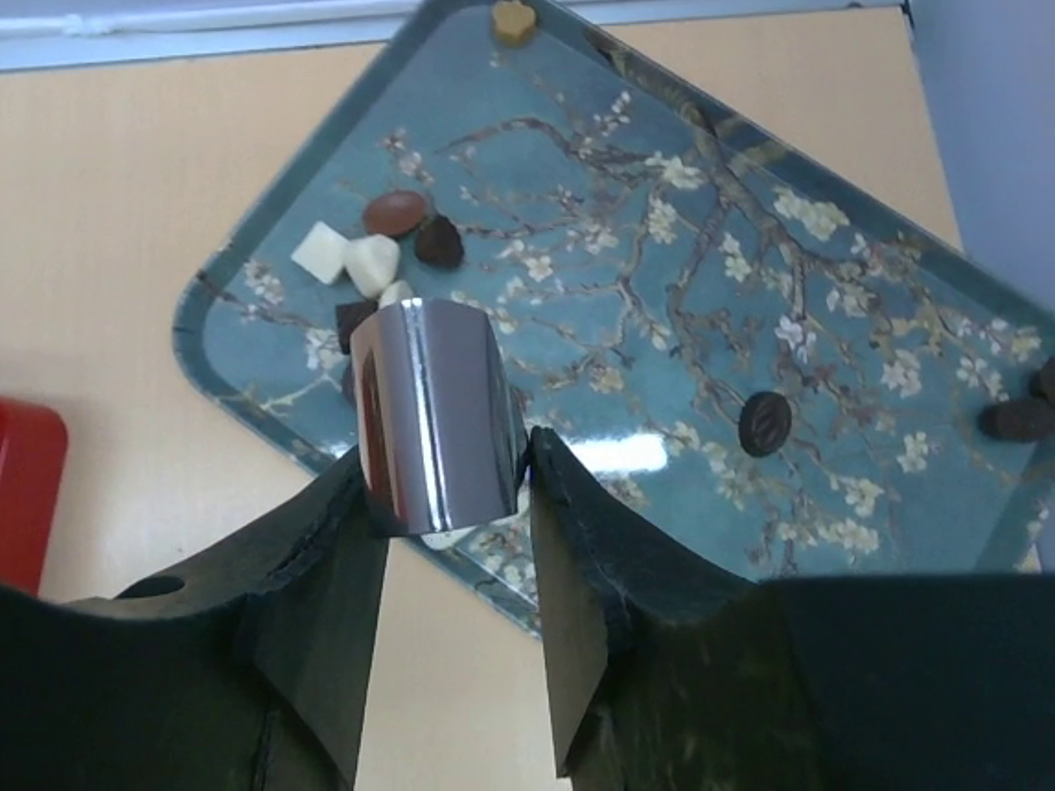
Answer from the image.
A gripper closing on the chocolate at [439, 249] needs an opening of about 1 inch.
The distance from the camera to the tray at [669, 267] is 16 inches.
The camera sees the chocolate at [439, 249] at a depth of 16 inches.
